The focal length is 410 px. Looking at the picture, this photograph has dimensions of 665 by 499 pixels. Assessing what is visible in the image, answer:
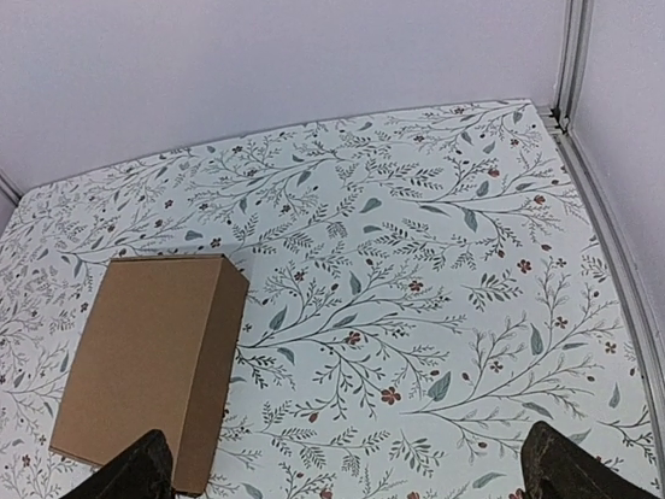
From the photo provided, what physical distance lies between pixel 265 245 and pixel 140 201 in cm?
28.2

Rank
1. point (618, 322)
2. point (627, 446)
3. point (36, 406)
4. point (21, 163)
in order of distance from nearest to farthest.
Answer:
1. point (627, 446)
2. point (618, 322)
3. point (36, 406)
4. point (21, 163)

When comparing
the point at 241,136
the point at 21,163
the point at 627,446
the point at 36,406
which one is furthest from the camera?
the point at 21,163

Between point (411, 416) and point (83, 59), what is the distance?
711mm

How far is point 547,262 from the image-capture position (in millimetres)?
427

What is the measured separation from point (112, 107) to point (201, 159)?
7.89 inches

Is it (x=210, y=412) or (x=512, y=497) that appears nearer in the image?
(x=512, y=497)

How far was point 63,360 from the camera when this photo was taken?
19.44 inches

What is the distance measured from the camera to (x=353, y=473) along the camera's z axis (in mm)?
348

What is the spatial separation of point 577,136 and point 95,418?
2.472 ft

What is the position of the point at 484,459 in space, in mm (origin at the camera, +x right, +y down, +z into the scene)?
(139, 195, 328)

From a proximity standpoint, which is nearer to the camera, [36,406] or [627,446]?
[627,446]

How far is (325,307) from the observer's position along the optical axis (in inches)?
18.10

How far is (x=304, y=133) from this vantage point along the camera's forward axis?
0.652 m

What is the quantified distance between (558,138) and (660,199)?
9.01 inches

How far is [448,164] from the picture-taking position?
0.544m

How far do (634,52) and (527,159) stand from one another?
21.5 centimetres

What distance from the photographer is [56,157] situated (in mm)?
730

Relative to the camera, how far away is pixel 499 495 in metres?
0.305

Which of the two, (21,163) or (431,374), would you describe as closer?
(431,374)

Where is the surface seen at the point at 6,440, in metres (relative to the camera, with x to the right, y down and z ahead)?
(-0.485, 0.285, 0.432)

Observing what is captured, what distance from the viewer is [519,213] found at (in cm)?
47.4

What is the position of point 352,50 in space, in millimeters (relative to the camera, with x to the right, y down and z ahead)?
(28, -292, 555)
